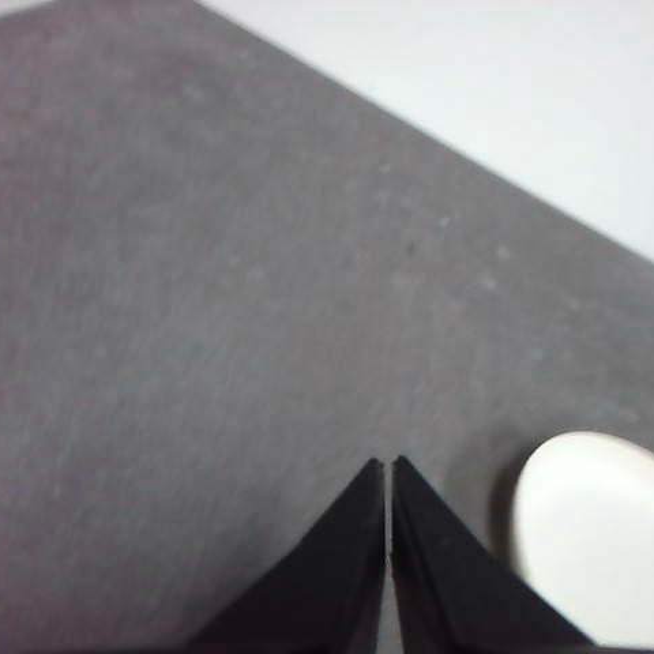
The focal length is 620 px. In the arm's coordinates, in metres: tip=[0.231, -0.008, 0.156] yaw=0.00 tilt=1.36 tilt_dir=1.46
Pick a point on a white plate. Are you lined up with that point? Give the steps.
White plate: at (638, 555)
Spot straight below the gripper: below the picture
Gap right in the picture ≈ 0.221 m
Gap up in the picture ≈ 0.135 m
Picture right, in the arm's axes = (cos(yaw), sin(yaw)) = (cos(0.00), sin(0.00)) = (1.000, 0.000)
Picture up, in the arm's axes = (-sin(yaw), cos(yaw)) = (0.000, 1.000)
Move = gap right × picture right + gap up × picture up = 0.221 × (1.000, 0.000) + 0.135 × (0.000, 1.000) = (0.221, 0.135) m
Goal = tip + move = (0.231, -0.008) + (0.221, 0.135) = (0.452, 0.127) m
Length of the move = √(0.221² + 0.135²) = 0.259 m
Lined up (within 0.02 m)? 0.259 ≥ 0.02, so no
